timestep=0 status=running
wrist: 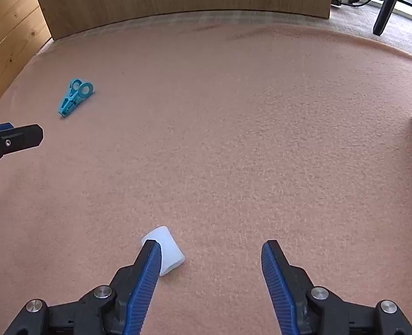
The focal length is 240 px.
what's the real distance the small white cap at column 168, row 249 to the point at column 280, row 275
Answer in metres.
0.088 m

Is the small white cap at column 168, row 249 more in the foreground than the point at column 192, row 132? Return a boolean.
true

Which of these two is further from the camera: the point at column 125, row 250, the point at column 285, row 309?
the point at column 125, row 250

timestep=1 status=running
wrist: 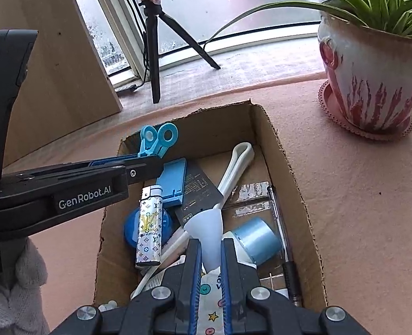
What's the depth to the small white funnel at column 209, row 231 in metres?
0.147 m

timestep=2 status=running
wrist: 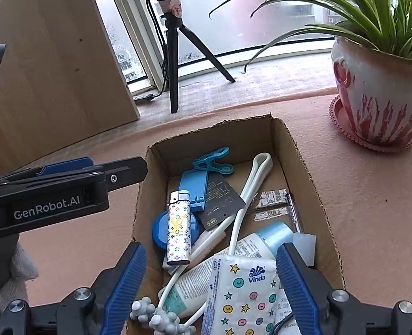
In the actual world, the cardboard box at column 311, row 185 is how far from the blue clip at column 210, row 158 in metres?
0.136 m

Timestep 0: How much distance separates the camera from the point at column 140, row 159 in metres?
0.206 m

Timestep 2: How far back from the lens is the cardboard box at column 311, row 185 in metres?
0.206 m

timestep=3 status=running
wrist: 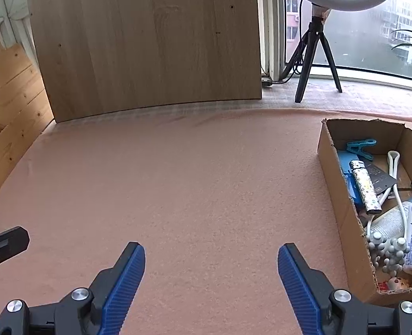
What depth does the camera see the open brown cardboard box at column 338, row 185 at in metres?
0.260 m

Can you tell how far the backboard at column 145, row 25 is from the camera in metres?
0.440 m

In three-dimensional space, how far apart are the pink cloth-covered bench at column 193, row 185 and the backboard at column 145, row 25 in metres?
0.359 m

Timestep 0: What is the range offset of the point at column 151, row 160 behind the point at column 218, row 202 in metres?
0.028 m

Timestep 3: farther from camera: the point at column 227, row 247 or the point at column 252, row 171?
the point at column 252, row 171

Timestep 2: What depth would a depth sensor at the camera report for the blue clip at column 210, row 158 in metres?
0.305 m

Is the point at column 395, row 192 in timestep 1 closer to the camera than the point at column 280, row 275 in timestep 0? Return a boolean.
false

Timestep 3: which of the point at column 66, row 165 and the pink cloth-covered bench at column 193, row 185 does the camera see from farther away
the point at column 66, row 165

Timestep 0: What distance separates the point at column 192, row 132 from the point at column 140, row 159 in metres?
0.051 m

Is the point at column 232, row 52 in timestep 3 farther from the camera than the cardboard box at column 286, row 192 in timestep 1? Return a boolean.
true

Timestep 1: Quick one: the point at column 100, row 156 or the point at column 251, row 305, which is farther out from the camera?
the point at column 100, row 156

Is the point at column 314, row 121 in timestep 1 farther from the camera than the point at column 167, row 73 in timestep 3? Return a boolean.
false

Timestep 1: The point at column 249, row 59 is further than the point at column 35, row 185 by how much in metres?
0.382 m

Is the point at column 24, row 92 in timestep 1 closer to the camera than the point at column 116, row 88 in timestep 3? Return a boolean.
true

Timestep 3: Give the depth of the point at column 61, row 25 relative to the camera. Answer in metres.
0.436 m

